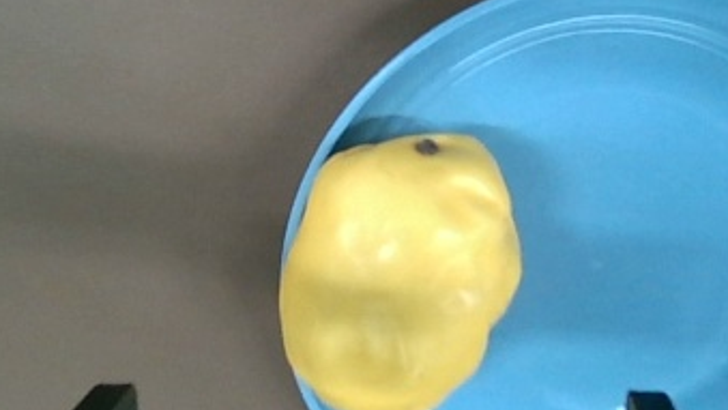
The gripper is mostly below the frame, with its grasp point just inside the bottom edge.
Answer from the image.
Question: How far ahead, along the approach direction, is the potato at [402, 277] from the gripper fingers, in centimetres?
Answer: 3.8 cm

